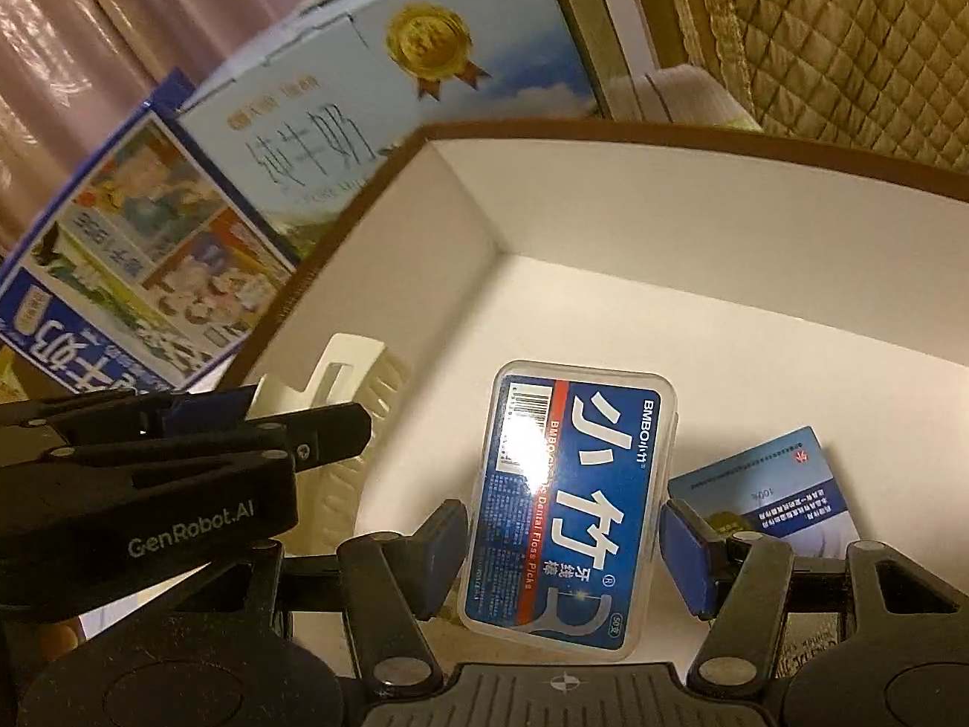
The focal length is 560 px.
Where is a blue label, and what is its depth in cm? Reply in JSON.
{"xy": [567, 476], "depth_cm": 13.7}
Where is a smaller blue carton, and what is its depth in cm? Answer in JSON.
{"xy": [778, 489], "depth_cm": 19.8}
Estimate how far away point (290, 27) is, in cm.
27.0
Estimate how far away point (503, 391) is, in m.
0.146
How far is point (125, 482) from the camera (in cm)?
8.6
